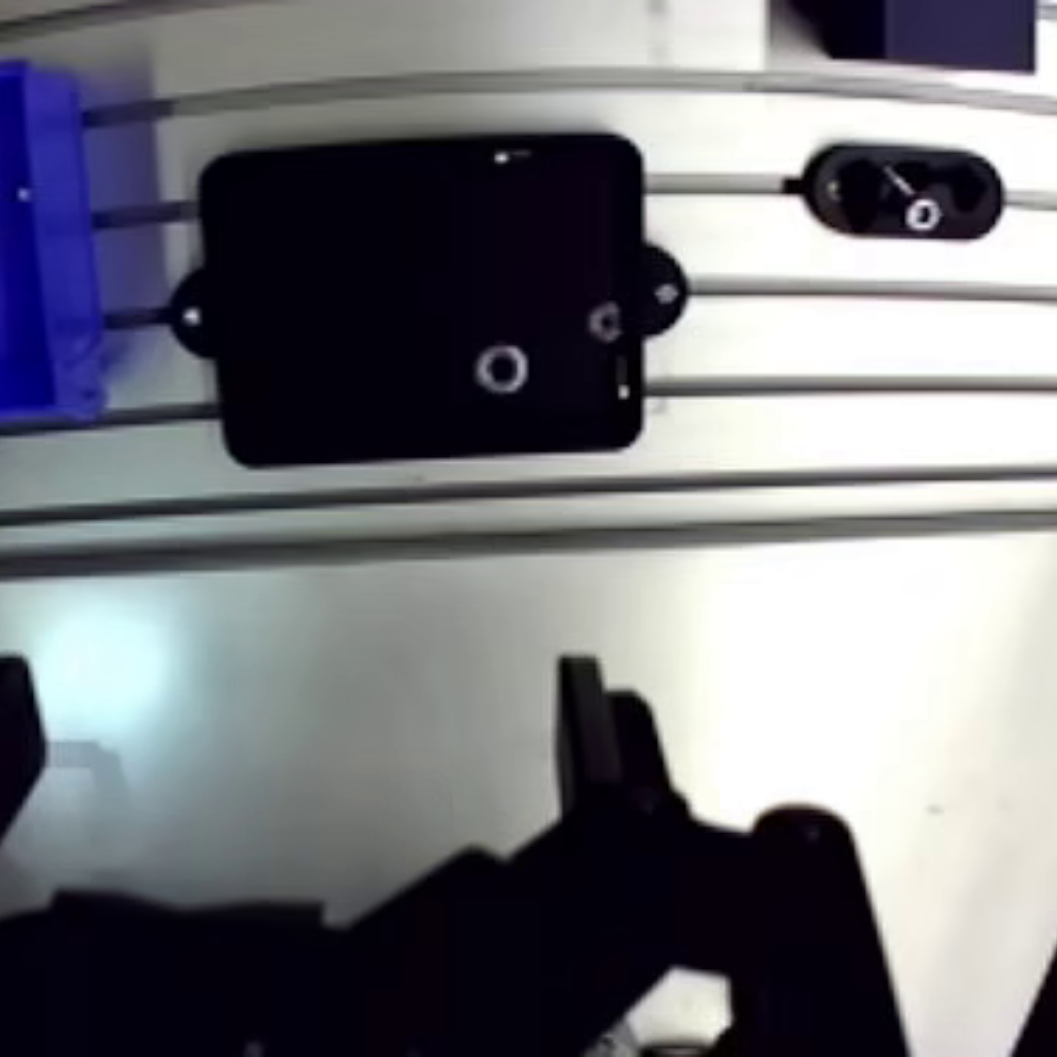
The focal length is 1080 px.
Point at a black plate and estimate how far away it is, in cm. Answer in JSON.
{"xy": [425, 262], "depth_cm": 48.1}
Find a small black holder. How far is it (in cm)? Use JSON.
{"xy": [892, 192], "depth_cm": 45.0}
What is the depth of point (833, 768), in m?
0.612
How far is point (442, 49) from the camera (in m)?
0.445
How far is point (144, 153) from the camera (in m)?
0.461
